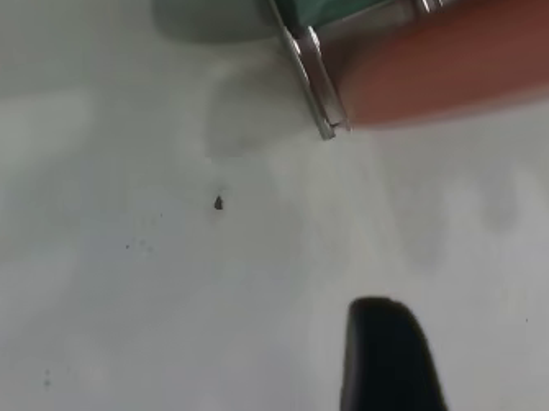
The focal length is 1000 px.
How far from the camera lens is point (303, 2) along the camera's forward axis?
309 mm

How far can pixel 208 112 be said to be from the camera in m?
0.33

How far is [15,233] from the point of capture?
0.28 m

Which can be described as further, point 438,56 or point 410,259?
point 410,259

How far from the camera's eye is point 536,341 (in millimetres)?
441

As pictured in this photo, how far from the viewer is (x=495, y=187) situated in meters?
0.44

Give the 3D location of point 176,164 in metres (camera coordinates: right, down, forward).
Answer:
(-0.031, -0.013, 0.320)

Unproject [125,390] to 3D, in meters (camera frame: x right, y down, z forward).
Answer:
(-0.044, 0.054, 0.296)

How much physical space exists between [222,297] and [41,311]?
0.216ft

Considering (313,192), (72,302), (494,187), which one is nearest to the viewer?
(72,302)

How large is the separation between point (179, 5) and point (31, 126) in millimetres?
74

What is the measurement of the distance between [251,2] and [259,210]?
0.07 m

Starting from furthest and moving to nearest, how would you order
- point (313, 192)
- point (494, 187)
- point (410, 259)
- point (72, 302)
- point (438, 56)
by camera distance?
point (494, 187), point (410, 259), point (313, 192), point (438, 56), point (72, 302)

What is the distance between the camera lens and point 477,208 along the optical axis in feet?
1.40

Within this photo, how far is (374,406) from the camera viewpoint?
0.332 ft

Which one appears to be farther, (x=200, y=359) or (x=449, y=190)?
(x=449, y=190)

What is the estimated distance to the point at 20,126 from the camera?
11.16 inches

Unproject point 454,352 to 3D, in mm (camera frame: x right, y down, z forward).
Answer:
(69, 57, 403)

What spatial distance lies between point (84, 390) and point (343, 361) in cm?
19.1

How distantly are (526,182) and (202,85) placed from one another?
184mm

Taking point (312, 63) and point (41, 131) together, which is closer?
point (41, 131)

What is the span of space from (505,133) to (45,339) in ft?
0.81

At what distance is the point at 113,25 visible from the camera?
31.1 cm
